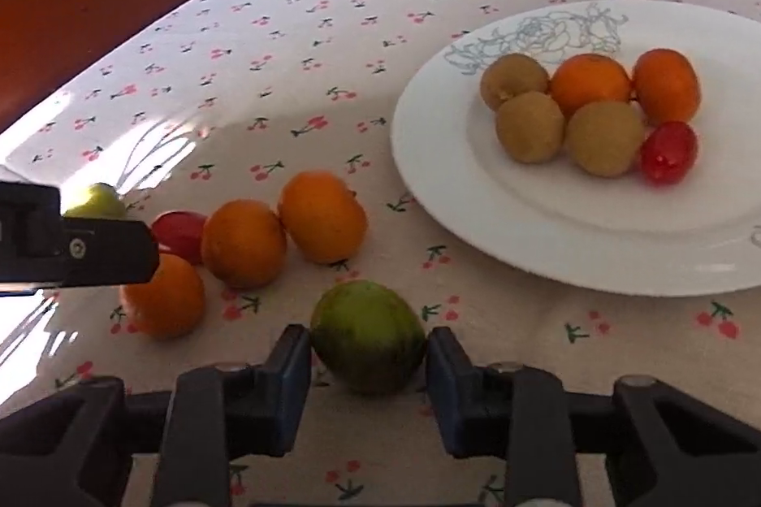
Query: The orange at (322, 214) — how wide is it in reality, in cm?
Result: Roughly 2.6 centimetres.
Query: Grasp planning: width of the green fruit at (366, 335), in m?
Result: My estimate is 0.030 metres.
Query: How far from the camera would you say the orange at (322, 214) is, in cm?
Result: Maybe 20.3 centimetres.
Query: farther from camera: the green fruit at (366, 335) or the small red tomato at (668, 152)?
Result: The small red tomato is farther.
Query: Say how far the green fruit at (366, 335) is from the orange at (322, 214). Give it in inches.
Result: 2.8 inches
